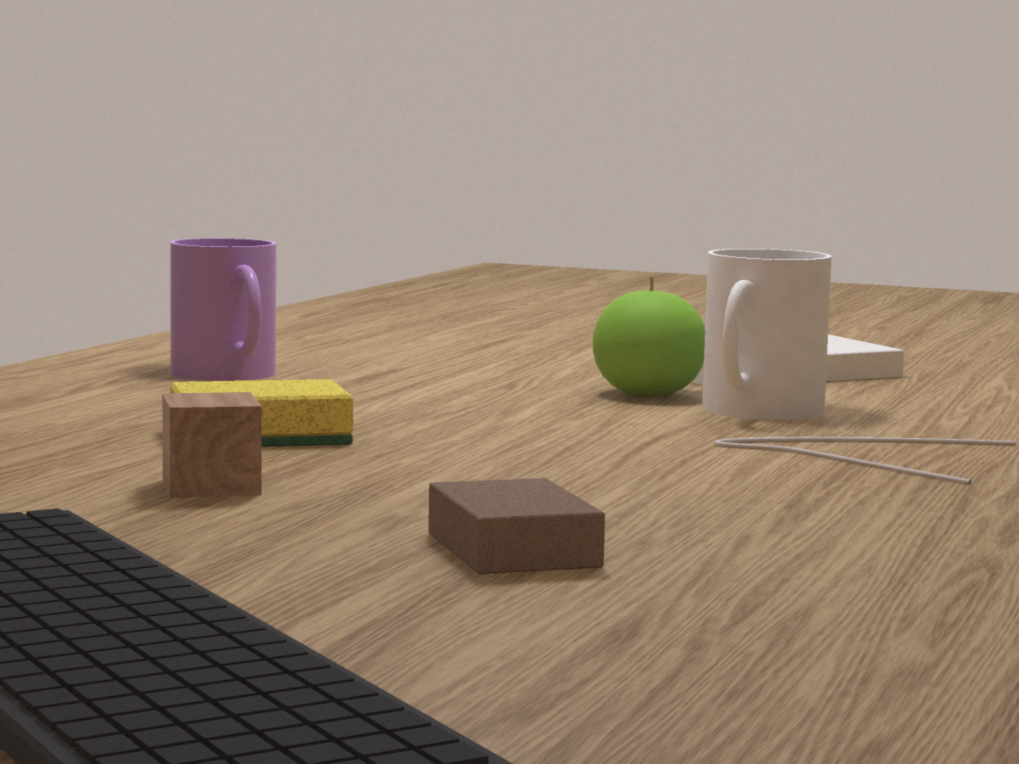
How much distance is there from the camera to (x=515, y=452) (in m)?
1.287

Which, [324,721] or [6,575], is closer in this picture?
[324,721]

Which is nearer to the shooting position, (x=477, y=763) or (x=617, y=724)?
(x=477, y=763)

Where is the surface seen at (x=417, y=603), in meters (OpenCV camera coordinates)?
(-0.040, 0.097, 0.920)

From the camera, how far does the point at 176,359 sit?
5.115ft

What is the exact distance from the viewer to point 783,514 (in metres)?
1.121

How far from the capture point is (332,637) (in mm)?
861

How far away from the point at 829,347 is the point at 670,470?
0.439 meters

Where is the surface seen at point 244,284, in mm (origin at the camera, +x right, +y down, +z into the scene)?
(-195, -72, 1540)

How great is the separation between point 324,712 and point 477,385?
852 millimetres

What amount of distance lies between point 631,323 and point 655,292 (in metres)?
0.038

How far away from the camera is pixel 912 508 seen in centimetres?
114.6

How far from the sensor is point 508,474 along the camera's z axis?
1217 mm

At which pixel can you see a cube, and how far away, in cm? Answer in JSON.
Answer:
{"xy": [211, 444], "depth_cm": 113.1}

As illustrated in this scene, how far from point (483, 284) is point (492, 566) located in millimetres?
1308

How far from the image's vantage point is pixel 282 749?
0.672 metres

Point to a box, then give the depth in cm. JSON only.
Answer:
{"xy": [515, 525], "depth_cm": 97.6}

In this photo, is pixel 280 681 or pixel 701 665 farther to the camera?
pixel 701 665

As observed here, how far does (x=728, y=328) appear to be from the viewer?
1389 mm
